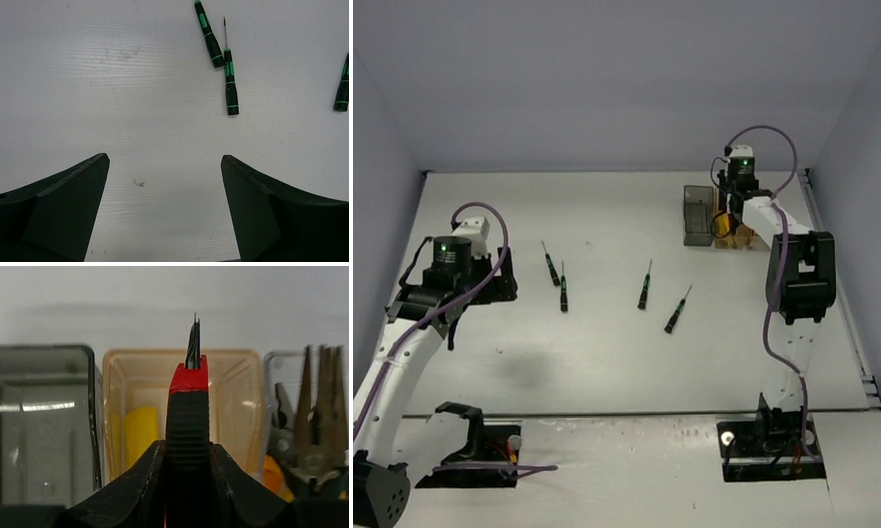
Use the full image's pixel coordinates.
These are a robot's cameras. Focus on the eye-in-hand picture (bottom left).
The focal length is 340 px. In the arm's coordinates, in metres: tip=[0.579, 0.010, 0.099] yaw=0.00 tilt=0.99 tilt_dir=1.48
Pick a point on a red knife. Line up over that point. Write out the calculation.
Red knife: at (188, 412)
Going straight down, the gripper lands at: (187, 449)
Gap right in the picture ≈ -0.003 m
Gap up in the picture ≈ 0.013 m
Picture right, in the arm's axes = (cos(yaw), sin(yaw)) = (cos(0.00), sin(0.00)) = (1.000, 0.000)
Picture up, in the arm's axes = (-sin(yaw), cos(yaw)) = (0.000, 1.000)
Move = gap right * picture right + gap up * picture up = -0.003 * (1.000, 0.000) + 0.013 * (0.000, 1.000) = (-0.003, 0.013) m
Target = tip + move = (0.579, 0.010) + (-0.003, 0.013) = (0.576, 0.023) m
Distance to move = sqrt((-0.003)^2 + 0.013^2) = 0.013 m
Already lined up (within 0.02 m)? 0.013 < 0.02, so yes
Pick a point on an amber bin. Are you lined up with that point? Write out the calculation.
Amber bin: at (233, 381)
Going straight down, the gripper lands at: (187, 449)
Gap right in the picture ≈ 0.036 m
Gap up in the picture ≈ 0.042 m
Picture right, in the arm's axes = (cos(yaw), sin(yaw)) = (cos(0.00), sin(0.00)) = (1.000, 0.000)
Picture up, in the arm's axes = (-sin(yaw), cos(yaw)) = (0.000, 1.000)
Move = gap right * picture right + gap up * picture up = 0.036 * (1.000, 0.000) + 0.042 * (0.000, 1.000) = (0.036, 0.042) m
Target = tip + move = (0.579, 0.010) + (0.036, 0.042) = (0.615, 0.052) m
Distance to move = sqrt(0.036^2 + 0.042^2) = 0.055 m
Lined up (within 0.02 m)? 0.055 >= 0.02, so no
